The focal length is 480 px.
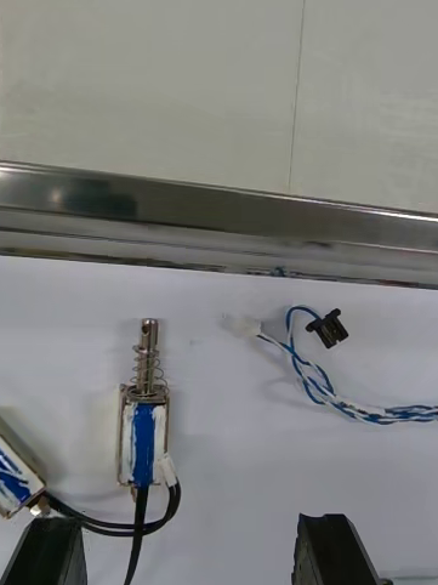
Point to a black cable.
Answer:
[140, 524]

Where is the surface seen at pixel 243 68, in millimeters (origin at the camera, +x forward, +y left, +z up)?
(157, -8, 73)

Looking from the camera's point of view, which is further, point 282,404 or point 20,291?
point 282,404

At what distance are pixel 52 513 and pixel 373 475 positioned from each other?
121 millimetres

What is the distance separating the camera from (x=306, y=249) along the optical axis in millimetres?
147

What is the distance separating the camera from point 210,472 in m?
0.170

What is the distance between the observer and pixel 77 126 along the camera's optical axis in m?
0.146

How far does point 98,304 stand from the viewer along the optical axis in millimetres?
153

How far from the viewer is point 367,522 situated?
0.191 m

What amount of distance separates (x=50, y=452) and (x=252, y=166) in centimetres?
11.7

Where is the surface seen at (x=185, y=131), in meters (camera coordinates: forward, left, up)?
(0.155, 0.011, 0.052)

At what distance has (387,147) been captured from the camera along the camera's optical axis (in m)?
0.175

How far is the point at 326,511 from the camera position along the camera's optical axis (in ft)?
0.608

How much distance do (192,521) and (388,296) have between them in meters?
0.110

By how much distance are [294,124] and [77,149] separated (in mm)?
73

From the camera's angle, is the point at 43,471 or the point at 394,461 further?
the point at 394,461

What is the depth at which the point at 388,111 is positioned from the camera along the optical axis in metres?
0.173
